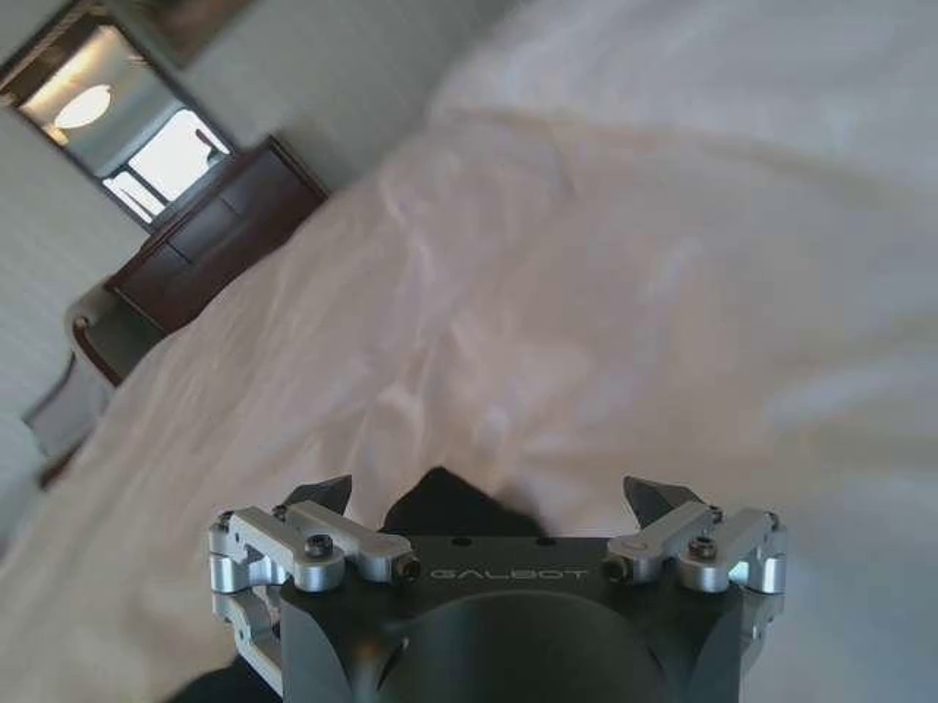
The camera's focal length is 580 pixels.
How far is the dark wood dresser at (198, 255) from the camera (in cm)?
305.7
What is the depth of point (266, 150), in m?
2.83
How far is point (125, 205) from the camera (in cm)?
316.2
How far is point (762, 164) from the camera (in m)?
0.36
